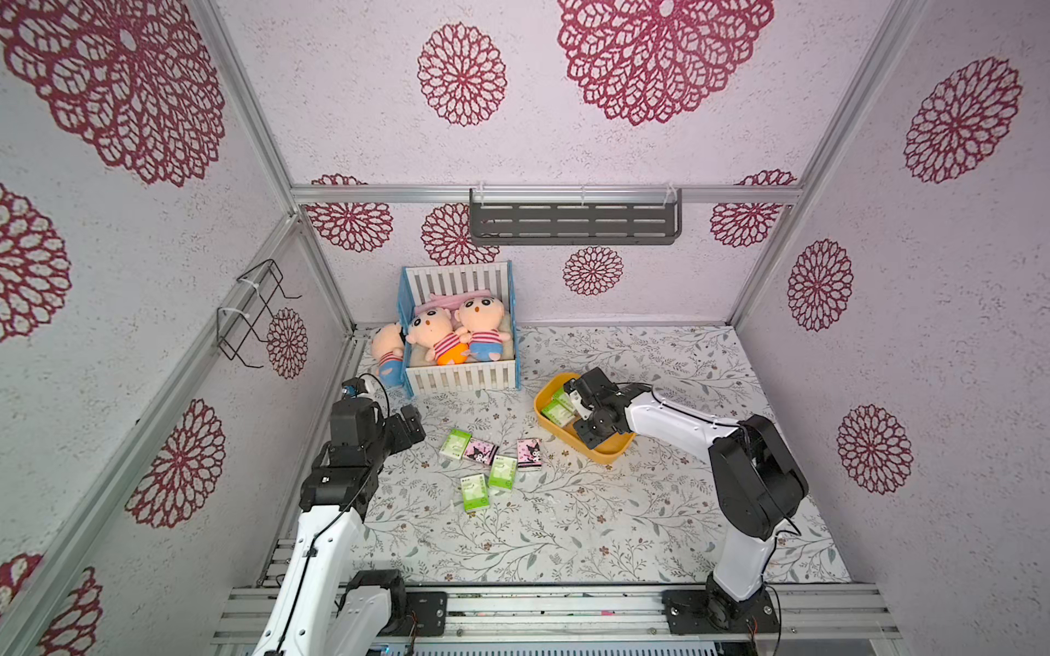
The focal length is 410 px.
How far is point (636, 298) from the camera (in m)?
1.232
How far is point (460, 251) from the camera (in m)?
1.100
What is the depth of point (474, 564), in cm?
81.6
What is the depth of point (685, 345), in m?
1.199
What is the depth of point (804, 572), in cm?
80.4
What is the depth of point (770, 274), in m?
1.111
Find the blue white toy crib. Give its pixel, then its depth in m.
(457, 321), 1.070 m
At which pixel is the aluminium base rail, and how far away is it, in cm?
(479, 614), 76.8 cm
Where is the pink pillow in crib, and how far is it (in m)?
(450, 301), 1.152 m
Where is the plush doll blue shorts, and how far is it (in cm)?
(480, 319), 104.9 cm
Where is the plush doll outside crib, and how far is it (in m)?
(386, 340), 1.086 m
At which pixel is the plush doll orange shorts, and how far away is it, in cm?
(435, 331), 103.7 cm
